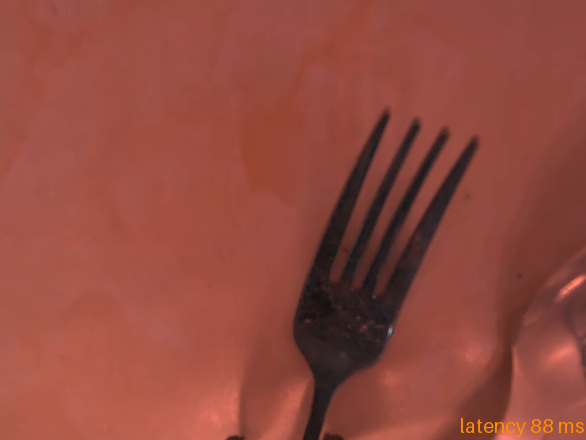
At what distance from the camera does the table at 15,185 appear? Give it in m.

0.083

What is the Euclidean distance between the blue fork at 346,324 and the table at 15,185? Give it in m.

0.086

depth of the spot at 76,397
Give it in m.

0.098

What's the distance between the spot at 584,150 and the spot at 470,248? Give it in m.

0.028

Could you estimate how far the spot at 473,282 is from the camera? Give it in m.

0.079

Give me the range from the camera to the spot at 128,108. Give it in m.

0.076

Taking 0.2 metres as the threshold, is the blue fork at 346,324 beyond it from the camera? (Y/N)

N

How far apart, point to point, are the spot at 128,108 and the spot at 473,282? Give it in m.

0.086

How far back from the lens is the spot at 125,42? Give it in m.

0.073

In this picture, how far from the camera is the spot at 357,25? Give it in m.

0.069

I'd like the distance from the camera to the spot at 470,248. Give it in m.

0.077

